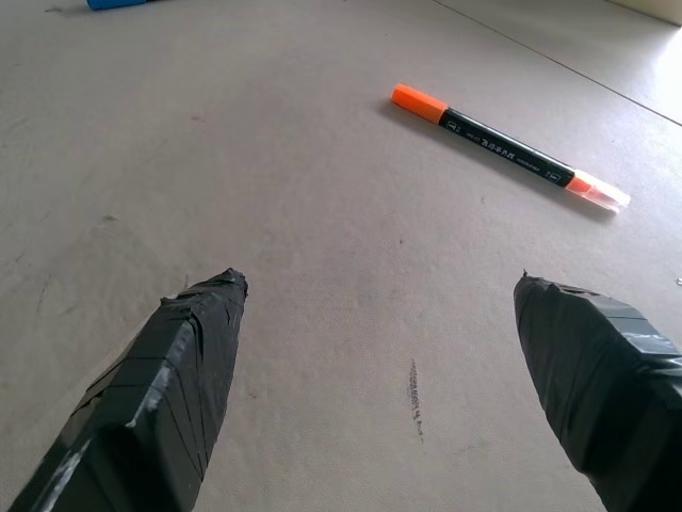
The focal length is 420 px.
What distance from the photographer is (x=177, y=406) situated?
64 mm

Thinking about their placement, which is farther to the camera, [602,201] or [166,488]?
[602,201]

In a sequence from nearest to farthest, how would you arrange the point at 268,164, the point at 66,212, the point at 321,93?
the point at 66,212 < the point at 268,164 < the point at 321,93

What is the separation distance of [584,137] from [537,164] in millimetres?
51

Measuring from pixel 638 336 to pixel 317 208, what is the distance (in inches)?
5.65

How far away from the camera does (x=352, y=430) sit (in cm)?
14.3

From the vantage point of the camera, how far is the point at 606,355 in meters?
0.068

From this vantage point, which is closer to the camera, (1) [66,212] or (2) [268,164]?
(1) [66,212]

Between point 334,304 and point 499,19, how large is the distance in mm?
268

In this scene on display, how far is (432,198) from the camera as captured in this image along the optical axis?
0.206 meters

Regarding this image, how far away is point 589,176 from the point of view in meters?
0.221

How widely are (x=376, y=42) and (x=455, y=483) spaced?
0.250 m

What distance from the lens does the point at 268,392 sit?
146 mm

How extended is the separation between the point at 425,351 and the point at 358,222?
0.213 ft

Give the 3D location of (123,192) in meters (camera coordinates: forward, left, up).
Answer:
(0.180, 0.092, 0.028)

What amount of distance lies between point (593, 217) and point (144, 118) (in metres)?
0.231

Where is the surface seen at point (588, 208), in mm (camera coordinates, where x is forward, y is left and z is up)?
(218, -132, 25)

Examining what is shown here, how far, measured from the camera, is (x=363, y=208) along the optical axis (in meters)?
0.197

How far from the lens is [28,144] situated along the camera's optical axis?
0.186 meters

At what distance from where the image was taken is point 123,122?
0.657 feet

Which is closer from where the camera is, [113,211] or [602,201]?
[113,211]

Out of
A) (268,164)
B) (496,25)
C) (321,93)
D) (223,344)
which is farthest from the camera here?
(496,25)

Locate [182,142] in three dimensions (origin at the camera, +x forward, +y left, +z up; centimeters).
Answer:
(19.9, 7.3, 5.5)
